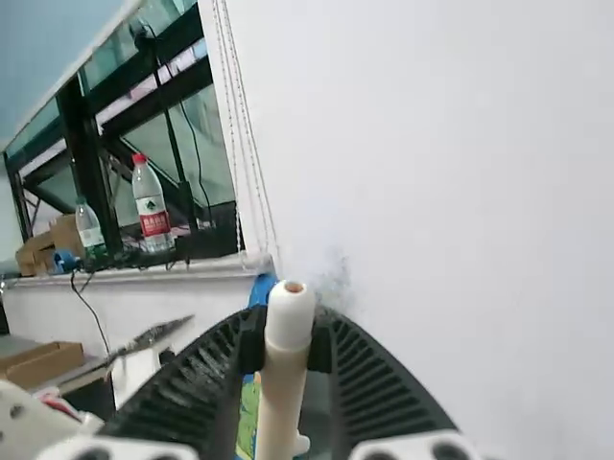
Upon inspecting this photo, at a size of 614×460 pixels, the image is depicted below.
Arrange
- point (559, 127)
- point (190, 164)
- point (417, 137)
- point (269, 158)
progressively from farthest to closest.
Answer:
point (190, 164), point (269, 158), point (417, 137), point (559, 127)

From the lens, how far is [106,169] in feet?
4.803

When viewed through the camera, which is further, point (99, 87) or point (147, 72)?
point (99, 87)

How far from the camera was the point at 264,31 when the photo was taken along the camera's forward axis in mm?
665

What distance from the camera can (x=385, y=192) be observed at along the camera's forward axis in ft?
1.872

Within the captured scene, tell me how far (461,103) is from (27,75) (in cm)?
158.9

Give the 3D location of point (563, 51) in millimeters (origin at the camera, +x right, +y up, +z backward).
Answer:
(238, 173, -417)

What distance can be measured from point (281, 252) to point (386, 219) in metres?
0.210

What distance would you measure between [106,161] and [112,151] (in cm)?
4.8

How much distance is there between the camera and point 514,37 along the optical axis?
0.443 metres

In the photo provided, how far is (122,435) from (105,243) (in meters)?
1.505

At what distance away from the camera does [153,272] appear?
963mm

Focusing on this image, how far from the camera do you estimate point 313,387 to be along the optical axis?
2.329 ft

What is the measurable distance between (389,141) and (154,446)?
20.53 inches

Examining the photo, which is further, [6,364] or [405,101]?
[6,364]

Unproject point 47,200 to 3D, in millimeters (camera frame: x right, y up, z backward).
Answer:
(-1198, 133, -1936)

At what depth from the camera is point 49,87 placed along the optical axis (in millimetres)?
1388

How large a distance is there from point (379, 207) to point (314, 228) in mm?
122

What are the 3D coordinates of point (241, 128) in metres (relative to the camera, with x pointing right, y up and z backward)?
(-0.128, 0.173, -0.735)

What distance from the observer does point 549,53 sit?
1.395 ft

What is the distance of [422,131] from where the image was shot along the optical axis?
524mm

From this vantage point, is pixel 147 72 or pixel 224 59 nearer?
pixel 224 59

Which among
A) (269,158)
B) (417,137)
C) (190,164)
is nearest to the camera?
(417,137)
